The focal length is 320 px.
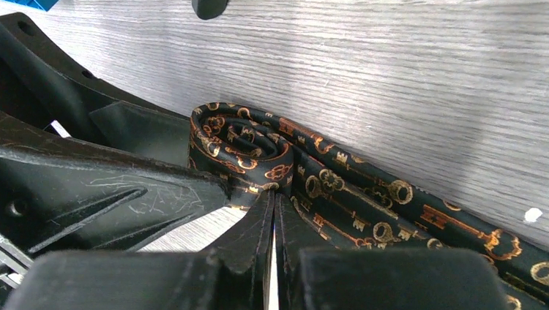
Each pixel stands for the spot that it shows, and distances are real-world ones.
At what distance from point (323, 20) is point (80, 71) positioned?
12.4 cm

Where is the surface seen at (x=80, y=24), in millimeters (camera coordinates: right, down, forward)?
(-160, -108, 265)

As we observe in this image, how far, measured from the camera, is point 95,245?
5.63 inches

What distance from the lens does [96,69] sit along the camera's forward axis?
0.873ft

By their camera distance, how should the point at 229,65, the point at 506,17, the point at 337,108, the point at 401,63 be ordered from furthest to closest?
the point at 229,65 → the point at 337,108 → the point at 401,63 → the point at 506,17

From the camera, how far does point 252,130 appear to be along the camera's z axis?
5.97 inches

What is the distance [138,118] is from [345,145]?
0.105m

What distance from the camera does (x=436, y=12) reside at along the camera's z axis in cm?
10.3

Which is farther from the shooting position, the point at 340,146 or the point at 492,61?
the point at 340,146

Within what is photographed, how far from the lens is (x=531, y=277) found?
0.098 m

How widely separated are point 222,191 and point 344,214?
0.175ft

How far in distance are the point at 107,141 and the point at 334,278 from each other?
16.7 centimetres

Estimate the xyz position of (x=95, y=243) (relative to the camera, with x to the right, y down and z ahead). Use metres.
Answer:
(-0.081, 0.040, 0.143)

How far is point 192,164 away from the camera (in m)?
0.150

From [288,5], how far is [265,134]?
0.189 feet

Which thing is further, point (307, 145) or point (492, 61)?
point (307, 145)

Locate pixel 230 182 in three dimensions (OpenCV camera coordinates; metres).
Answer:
(-0.019, 0.012, 0.139)

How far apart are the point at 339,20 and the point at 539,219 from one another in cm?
9.8

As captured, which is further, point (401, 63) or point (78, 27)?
point (78, 27)

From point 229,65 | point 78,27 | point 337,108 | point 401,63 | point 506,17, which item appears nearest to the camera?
point 506,17

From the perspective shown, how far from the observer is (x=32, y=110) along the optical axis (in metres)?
0.154

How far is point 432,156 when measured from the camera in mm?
114

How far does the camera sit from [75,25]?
0.892ft
